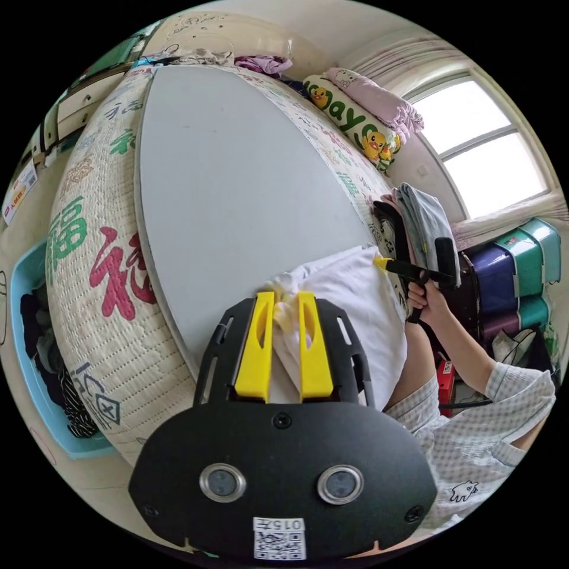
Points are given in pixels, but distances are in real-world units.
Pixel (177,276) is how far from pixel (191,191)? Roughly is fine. about 14 cm
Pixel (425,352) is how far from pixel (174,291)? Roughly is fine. about 81 cm
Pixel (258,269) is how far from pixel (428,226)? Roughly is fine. about 72 cm
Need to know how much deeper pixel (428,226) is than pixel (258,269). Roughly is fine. about 27 cm
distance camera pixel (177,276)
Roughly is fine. about 17 cm
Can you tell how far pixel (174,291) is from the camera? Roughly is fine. about 17 cm
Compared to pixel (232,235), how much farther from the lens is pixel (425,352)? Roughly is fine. about 28 cm
